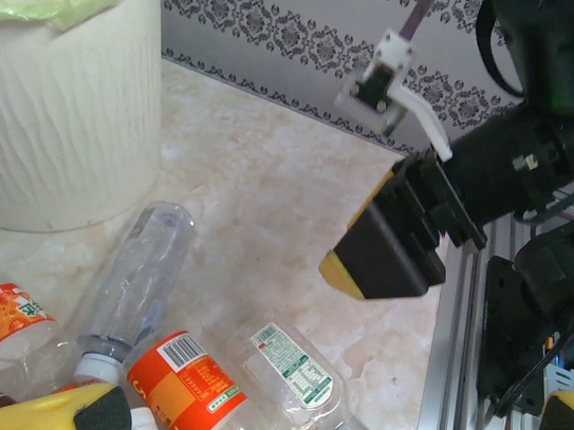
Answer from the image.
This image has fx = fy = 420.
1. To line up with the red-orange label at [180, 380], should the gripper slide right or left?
left
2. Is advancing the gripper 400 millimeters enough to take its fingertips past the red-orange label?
Yes.
